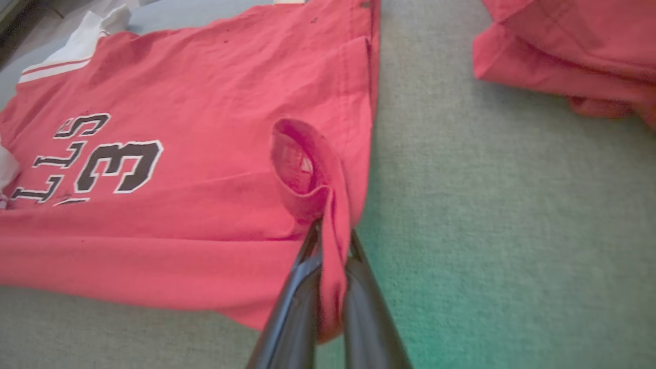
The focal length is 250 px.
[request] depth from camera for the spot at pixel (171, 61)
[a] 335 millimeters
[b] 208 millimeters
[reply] [b] 208 millimeters
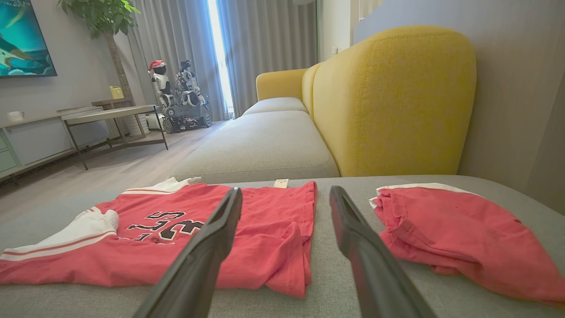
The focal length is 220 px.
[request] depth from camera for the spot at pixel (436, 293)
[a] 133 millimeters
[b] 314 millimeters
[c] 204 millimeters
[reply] [c] 204 millimeters
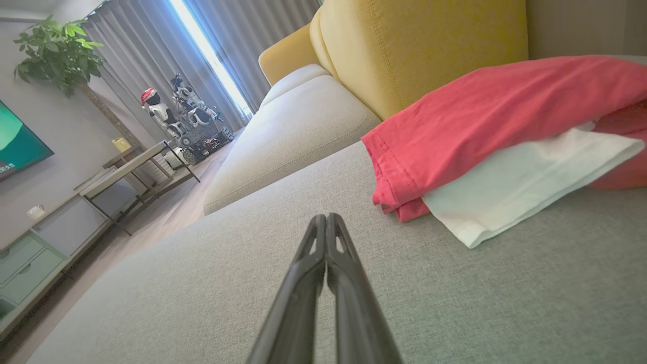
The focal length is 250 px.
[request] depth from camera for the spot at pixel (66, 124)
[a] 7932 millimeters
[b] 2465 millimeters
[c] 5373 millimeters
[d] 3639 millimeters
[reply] [b] 2465 millimeters
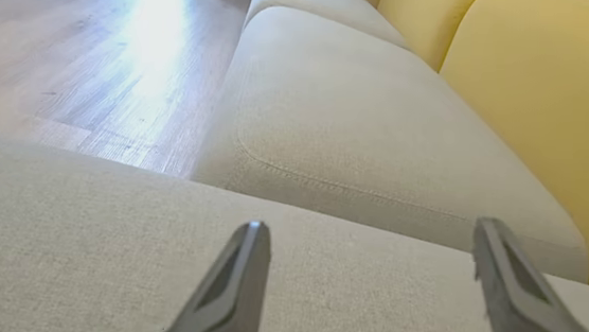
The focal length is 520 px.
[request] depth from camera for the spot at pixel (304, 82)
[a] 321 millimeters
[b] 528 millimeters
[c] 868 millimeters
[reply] [c] 868 millimeters
